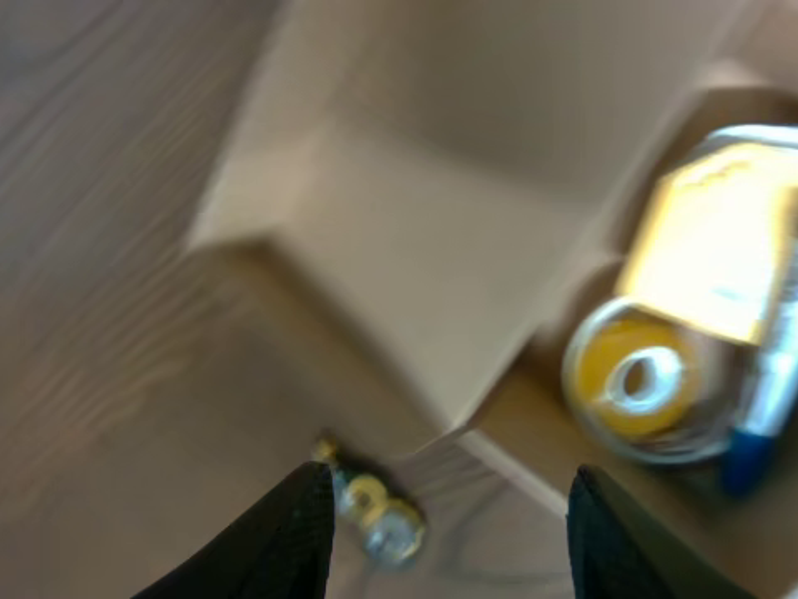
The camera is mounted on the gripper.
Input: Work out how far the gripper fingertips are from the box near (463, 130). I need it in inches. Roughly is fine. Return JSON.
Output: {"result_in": 9}
